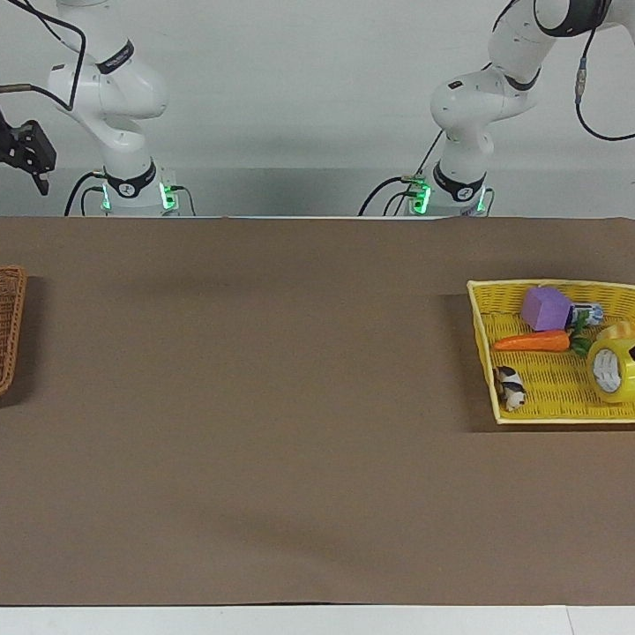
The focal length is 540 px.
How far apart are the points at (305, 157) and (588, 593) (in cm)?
149.4
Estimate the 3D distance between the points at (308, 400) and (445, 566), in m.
0.341
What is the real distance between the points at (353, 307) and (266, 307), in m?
0.176
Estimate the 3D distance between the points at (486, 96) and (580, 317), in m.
0.482
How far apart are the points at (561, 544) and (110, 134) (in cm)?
116.4
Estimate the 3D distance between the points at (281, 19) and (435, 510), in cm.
132.3
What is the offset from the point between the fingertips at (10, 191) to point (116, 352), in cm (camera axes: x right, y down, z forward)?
4.6, 23.2, 31.1
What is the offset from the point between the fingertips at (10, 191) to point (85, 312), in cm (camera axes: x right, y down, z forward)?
-3.5, 15.7, 36.6
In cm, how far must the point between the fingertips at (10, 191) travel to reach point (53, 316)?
40.5
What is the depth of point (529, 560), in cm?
81.9
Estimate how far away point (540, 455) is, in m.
0.915
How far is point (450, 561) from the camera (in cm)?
81.6
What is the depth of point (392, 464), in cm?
90.4
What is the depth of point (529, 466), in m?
0.903
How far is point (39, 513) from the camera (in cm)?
84.8
